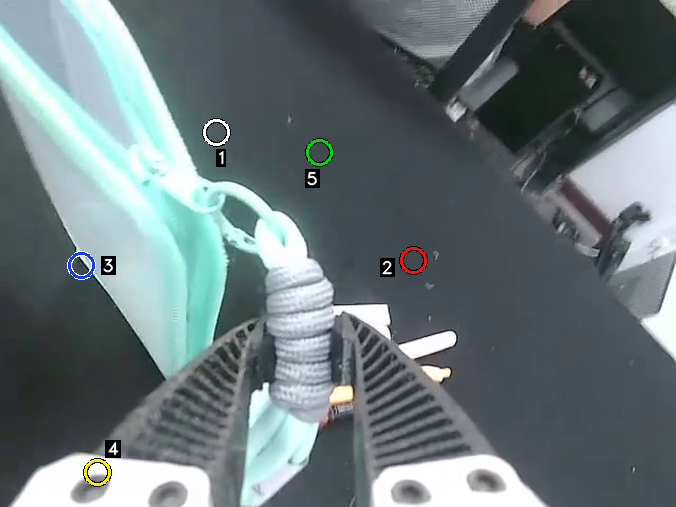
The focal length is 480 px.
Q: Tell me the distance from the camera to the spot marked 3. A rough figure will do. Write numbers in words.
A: three hundred seventeen millimetres
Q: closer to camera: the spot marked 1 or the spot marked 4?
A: the spot marked 4
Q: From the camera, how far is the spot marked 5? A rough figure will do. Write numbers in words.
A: four hundred thirty-eight millimetres
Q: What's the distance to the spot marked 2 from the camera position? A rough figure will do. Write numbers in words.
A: four hundred twenty-nine millimetres
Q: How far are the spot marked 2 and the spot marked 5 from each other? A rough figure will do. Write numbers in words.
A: one hundred thirty millimetres
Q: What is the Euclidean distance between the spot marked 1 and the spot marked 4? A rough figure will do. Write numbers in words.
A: three hundred fifty-eight millimetres
